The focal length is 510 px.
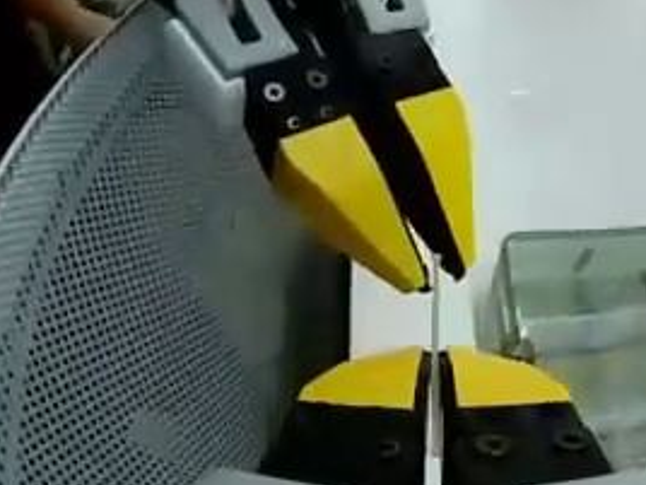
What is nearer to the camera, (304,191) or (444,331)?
(304,191)

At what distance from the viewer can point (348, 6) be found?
5.48 inches

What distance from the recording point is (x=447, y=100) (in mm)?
135

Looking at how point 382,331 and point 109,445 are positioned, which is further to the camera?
point 382,331

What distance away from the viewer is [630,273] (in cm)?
28.5

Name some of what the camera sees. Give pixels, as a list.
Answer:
- thin divider (432,331)

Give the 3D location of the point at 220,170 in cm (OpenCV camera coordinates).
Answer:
(-5.7, -3.8, 27.7)

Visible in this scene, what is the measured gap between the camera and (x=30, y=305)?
17.2cm

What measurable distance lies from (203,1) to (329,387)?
103 millimetres

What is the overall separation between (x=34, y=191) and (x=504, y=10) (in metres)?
0.463

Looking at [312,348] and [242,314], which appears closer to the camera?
[242,314]

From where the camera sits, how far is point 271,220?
1.012 feet

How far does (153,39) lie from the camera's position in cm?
23.1

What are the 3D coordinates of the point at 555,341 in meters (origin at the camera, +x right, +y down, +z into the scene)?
(0.121, 0.058, 0.253)

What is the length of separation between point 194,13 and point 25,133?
105mm

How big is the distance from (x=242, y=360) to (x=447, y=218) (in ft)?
0.579

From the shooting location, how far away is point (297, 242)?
325mm

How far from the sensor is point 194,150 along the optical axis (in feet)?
0.856
